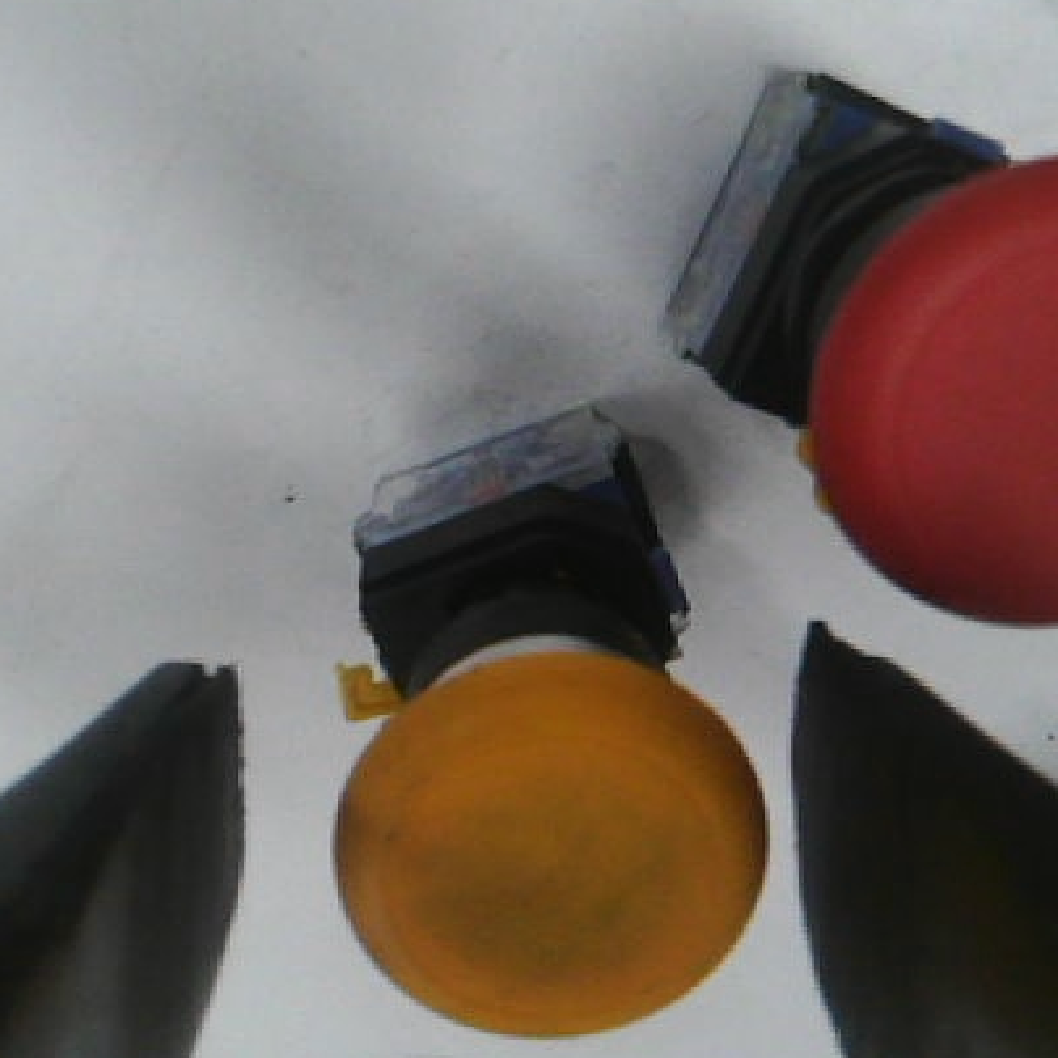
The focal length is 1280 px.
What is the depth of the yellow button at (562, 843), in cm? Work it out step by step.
True size ≈ 3.7 cm
Opposite edges: (336, 843), (766, 843)
Apparent size = 766 - 336 = 430 px
Depth = focal length · true size / apparent size = 1280 · 3.7 / 430 = 11.0 cm
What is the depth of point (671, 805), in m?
0.109
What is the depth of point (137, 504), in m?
0.177
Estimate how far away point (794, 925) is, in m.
0.205
